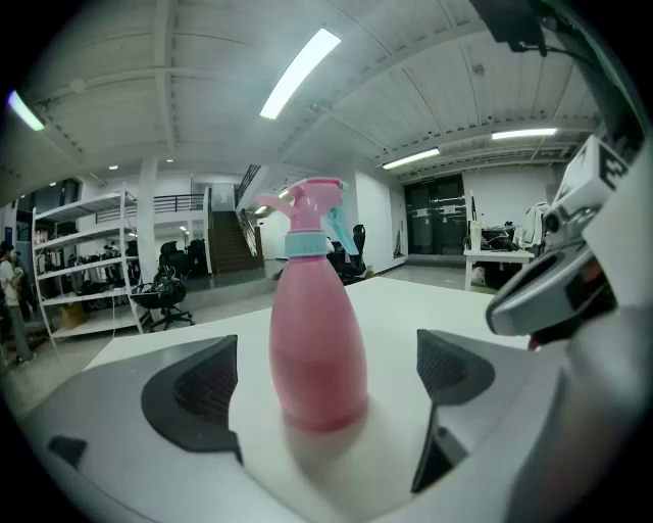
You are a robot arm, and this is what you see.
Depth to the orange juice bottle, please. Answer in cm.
No orange juice bottle visible

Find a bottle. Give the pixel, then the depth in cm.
(315, 347), 9.2 centimetres

